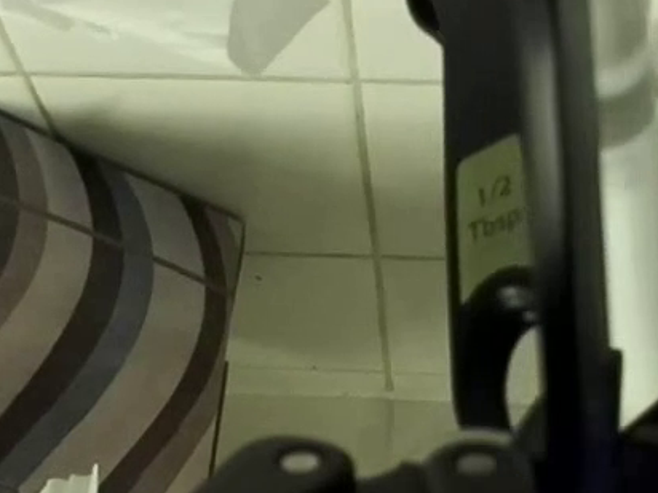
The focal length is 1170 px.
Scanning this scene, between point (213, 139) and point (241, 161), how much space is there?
16mm

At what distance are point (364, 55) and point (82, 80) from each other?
98 mm

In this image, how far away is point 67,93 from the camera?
1.331 ft

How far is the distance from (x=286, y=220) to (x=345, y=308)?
0.242 feet

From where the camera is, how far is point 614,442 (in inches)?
5.19

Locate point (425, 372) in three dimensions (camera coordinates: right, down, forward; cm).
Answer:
(4.7, 6.1, 56.7)

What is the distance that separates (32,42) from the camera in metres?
0.384

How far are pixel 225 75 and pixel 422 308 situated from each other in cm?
16.9

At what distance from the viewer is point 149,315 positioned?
16.37 inches

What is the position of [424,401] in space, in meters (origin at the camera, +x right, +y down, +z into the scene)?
(0.048, 0.079, 0.590)

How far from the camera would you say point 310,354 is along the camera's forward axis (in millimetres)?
566

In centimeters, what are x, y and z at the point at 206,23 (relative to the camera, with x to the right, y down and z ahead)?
(-3.1, -5.7, 30.2)

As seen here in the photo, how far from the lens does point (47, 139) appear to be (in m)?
0.421

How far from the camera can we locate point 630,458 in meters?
0.133

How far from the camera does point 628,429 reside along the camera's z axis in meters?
0.138

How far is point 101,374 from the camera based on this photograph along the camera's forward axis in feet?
1.298
